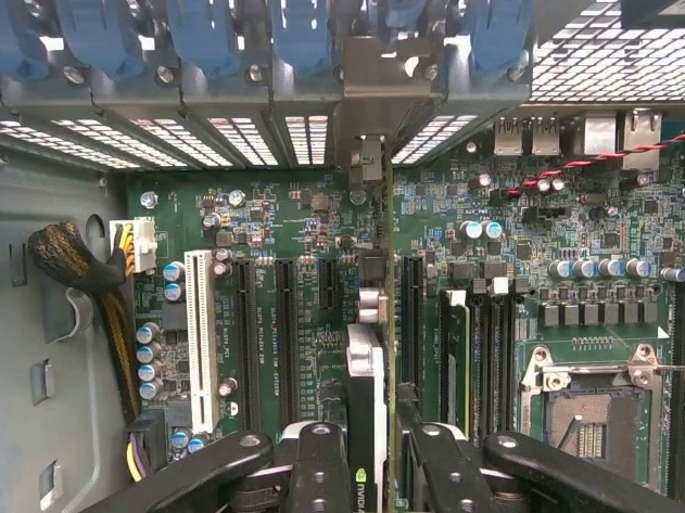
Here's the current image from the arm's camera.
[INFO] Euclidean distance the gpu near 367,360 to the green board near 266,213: 10.1 cm.
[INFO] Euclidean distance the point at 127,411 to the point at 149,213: 9.7 cm.
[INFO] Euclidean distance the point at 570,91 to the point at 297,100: 11.9 cm.
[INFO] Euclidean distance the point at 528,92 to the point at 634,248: 16.1 cm.
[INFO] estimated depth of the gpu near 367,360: 13.5 cm.
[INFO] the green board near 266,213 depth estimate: 20.8 cm.
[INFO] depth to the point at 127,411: 20.5 cm.
